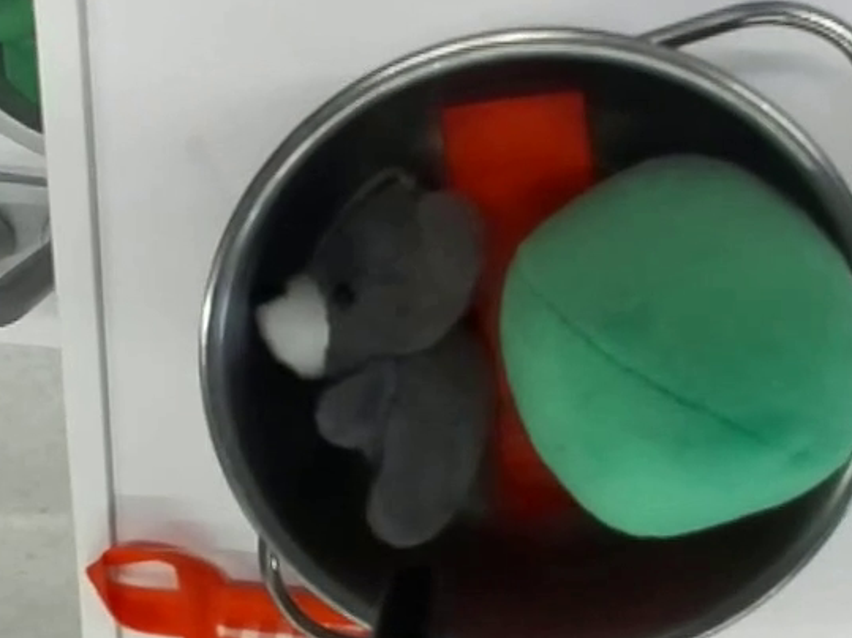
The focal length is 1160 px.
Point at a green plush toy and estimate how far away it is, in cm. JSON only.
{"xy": [688, 338], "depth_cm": 17.7}
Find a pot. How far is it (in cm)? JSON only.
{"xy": [582, 602], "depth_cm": 23.4}
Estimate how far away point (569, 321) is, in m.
0.18
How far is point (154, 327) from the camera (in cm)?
25.6
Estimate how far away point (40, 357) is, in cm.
115.3
